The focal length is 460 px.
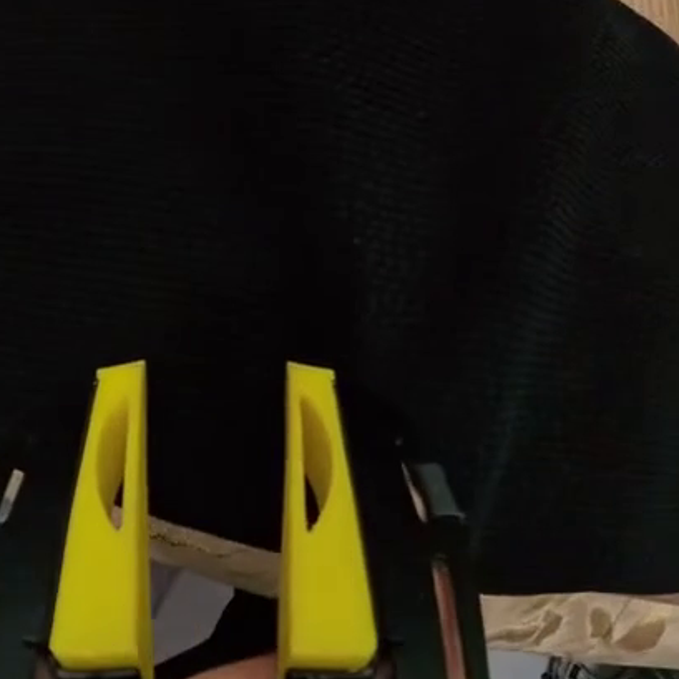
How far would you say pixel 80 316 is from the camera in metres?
0.172

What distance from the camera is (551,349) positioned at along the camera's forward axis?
0.219 m

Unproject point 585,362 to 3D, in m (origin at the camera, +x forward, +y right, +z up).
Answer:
(0.224, 0.126, -0.009)

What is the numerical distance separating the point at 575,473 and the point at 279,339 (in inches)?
6.59

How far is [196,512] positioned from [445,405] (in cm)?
12.2

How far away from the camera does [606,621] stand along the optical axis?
28.6cm

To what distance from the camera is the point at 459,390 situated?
0.685 feet

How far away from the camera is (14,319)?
16.5 cm

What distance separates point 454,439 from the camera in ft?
0.687

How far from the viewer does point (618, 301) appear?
22.9cm

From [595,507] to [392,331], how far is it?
15.3cm

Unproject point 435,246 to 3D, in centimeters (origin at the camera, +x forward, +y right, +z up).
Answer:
(20.4, 4.3, 4.1)

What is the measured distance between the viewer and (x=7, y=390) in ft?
0.549

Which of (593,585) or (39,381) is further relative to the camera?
(593,585)

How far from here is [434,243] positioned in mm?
203

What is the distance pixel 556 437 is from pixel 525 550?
6.0cm

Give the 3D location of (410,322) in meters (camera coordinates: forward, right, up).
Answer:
(0.203, 0.031, 0.007)

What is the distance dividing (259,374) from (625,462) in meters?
0.205

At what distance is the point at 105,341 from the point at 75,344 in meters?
0.014
